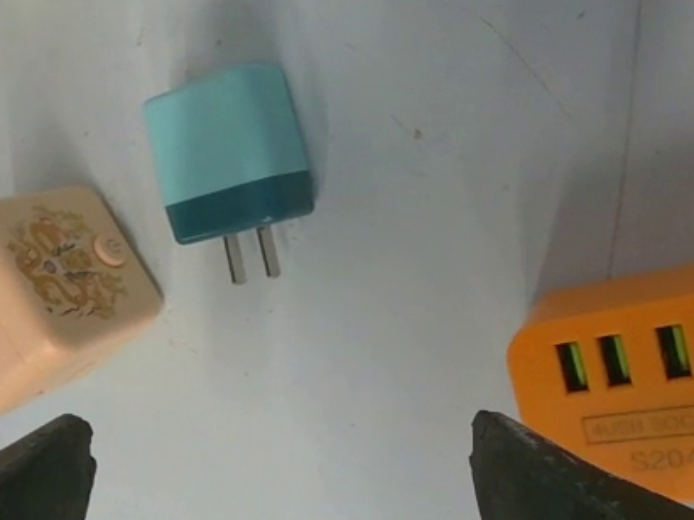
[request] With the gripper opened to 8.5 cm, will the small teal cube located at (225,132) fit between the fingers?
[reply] yes
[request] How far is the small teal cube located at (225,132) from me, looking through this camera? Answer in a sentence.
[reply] Seen from the camera, the small teal cube located at (225,132) lies at a depth of 0.203 m.
